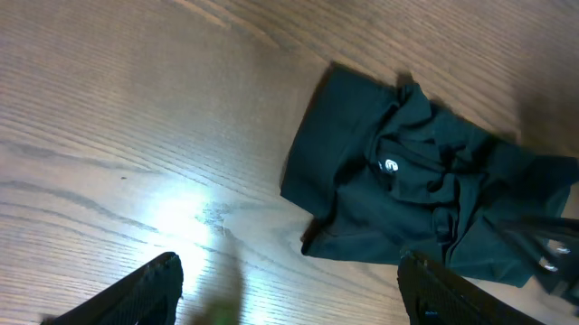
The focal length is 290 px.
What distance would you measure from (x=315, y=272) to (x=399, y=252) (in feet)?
0.39

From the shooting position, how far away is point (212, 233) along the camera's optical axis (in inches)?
14.23

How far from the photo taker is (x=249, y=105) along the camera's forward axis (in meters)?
0.35

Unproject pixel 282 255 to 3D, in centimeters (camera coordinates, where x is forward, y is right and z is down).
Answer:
(38.3, -1.2, 12.1)

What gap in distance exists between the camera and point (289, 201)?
0.37m

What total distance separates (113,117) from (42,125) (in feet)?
0.23

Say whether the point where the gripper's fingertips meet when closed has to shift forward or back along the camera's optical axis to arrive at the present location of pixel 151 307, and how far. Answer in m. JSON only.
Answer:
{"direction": "back", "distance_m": 0.019}

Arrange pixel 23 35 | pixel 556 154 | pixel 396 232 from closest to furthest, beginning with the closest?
pixel 23 35
pixel 396 232
pixel 556 154

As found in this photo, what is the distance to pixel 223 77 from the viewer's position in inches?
13.25

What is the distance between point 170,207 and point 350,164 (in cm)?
22.1

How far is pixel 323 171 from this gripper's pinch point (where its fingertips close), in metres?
0.27

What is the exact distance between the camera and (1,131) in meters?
0.30

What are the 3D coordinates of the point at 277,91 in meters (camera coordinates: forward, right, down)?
(0.350, -0.017, -0.085)

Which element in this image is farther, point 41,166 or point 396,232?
point 396,232

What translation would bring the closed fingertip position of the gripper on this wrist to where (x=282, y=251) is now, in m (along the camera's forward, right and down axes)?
(0.287, -0.011, 0.082)

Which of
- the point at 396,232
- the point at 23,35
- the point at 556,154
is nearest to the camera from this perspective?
the point at 23,35

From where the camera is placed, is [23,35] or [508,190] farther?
[508,190]

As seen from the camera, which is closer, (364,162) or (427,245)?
(364,162)

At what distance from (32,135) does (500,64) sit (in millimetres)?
581

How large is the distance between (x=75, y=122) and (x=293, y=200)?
25.8 centimetres

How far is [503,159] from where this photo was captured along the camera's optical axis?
1.288 feet

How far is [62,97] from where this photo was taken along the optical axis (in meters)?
0.31

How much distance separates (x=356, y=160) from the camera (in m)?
0.36

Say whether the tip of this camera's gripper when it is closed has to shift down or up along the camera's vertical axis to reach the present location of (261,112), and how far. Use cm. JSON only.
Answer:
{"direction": "up", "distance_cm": 9.4}

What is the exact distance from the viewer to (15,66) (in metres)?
0.30

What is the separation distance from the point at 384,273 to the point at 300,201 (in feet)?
0.56

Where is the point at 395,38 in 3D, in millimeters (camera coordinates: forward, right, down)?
(367, 131, -156)
